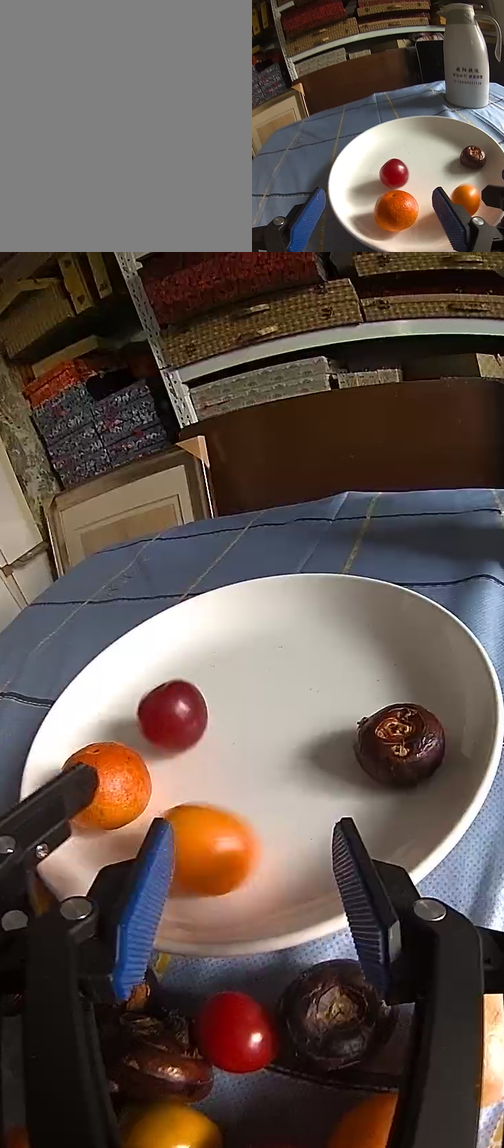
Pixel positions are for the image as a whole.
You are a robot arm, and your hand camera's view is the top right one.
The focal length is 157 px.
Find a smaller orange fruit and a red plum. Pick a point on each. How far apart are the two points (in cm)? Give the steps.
Smaller orange fruit: pixel (466, 199), depth ~ 12.7 cm
Red plum: pixel (394, 173), depth ~ 18.8 cm
Gap across the image ~ 6.8 cm
Depth gap = 18.8 - 12.7 = 6.1 cm
Straight-line distance = sqrt(gap across the image**2 + depth gap**2) = sqrt(6.8**2 + 6.1**2) = 9.1 cm
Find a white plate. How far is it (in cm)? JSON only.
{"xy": [431, 131], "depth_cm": 28.6}
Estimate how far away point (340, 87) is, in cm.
104.4
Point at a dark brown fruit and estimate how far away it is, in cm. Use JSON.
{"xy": [473, 157], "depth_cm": 19.2}
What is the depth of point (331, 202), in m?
0.17
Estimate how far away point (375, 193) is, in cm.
21.1
